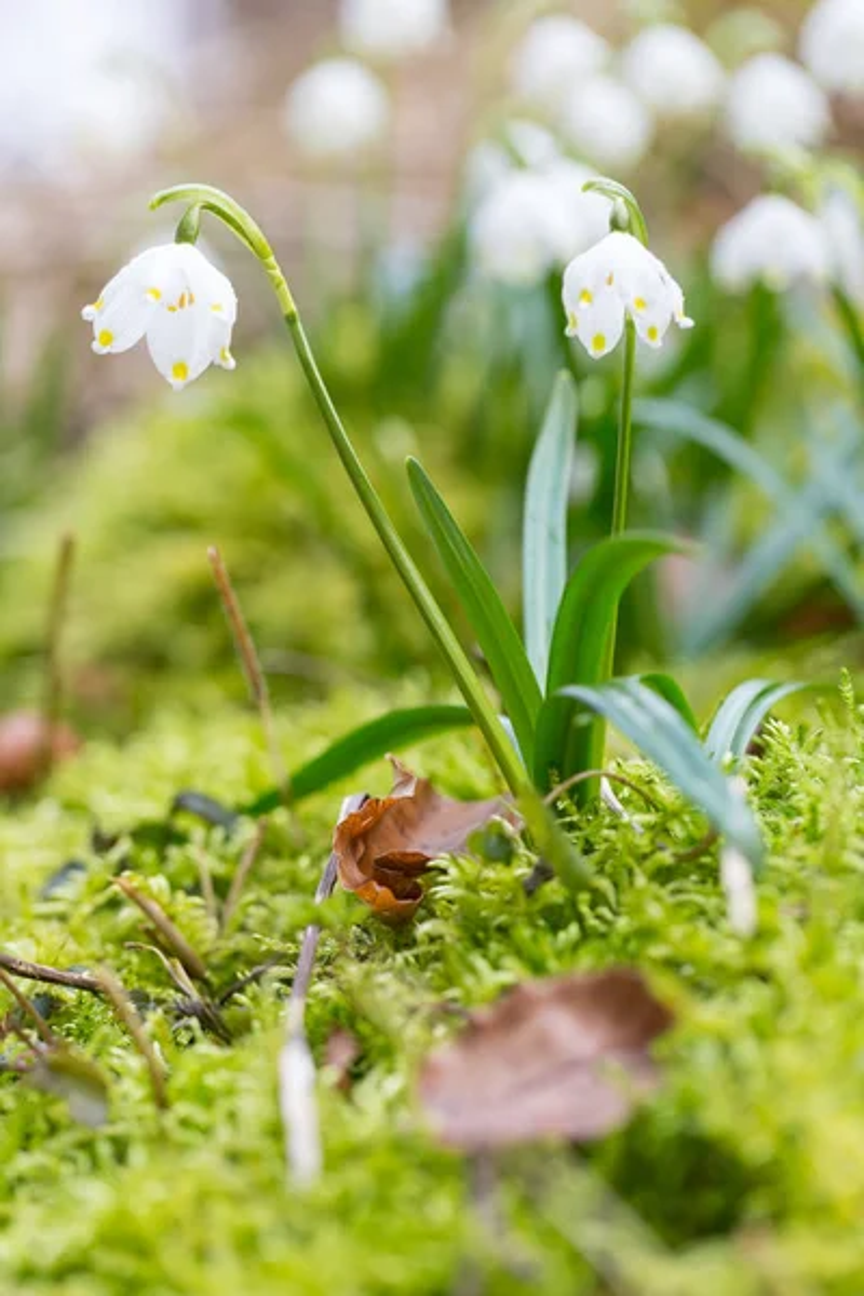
Operator: how wide would u say the green leaf at column 547, row 523 is
Robot: About 8 mm.
Operator: How wide should I open the fingers to get around the drooping white flower at column 167, row 312?
Robot: About 23 mm.
Operator: Work out whether the green flower stem at column 363, row 480 or the green leaf at column 547, row 523 is the more distant one.
Robot: The green leaf.
Operator: Which has more distance from the camera: the brown dry leaf at column 547, row 1061 or the drooping white flower at column 167, row 312?
Robot: The drooping white flower.
